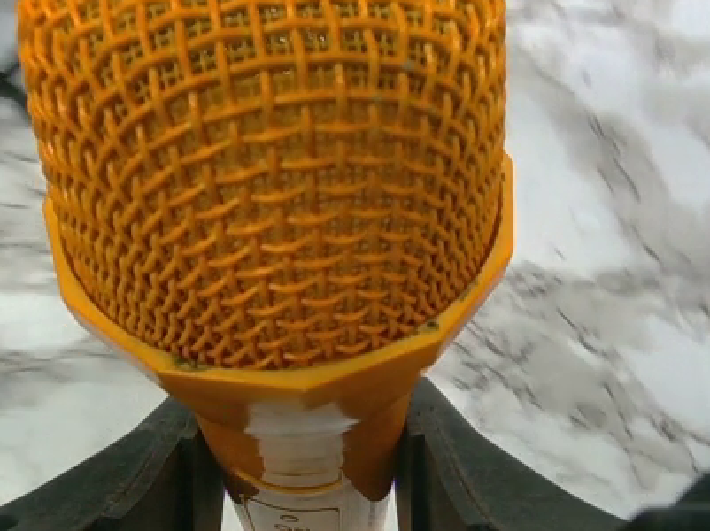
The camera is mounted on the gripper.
(1) Give me the depth of pixel (x=277, y=416). No need to be exact. Write numbers in words.
Solution: eighty-two millimetres
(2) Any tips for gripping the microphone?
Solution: Hold it by the handle below the collar with moderate force, and avoid pressing on the mesh so it doesn't dent.
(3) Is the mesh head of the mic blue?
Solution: No, the mesh is orange.
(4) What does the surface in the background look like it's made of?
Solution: It looks like white marble with grey veining, or a marble-print imitation.
(5) Which lies at a shorter distance from the camera: pixel (x=7, y=174) or pixel (x=275, y=303)?
Solution: pixel (x=275, y=303)
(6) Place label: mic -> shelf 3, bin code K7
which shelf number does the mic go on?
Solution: Shelf 3.
(7) Between the orange microphone seen at (x=266, y=117) and pixel (x=216, y=443), which is further from where the shot was taken?
Solution: pixel (x=216, y=443)
